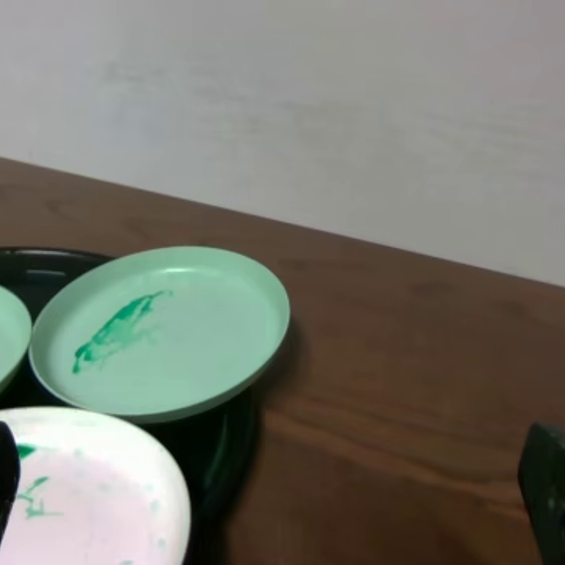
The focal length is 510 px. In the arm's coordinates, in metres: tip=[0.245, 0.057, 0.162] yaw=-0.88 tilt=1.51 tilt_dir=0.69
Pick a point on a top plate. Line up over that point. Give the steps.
Top plate: pixel (159, 335)
Spot straight below the gripper: below the image
Gap right in the image: about -0.066 m
Gap up in the image: about 0.245 m
Image right, in the arm's axes = (cos(yaw), sin(yaw)) = (cos(-0.88), sin(-0.88)) = (0.637, -0.771)
Image up, in the arm's axes = (-sin(yaw), cos(yaw)) = (0.771, 0.637)
Move = gap right * image right + gap up * image up = -0.066 * (0.637, -0.771) + 0.245 * (0.771, 0.637) = (0.147, 0.207) m
Target = tip + move = (0.245, 0.057) + (0.147, 0.207) = (0.392, 0.264) m
Distance to move = sqrt(0.147^2 + 0.207^2) = 0.254 m
Lined up before the move (within 0.02 m)? 0.254 >= 0.02, so no
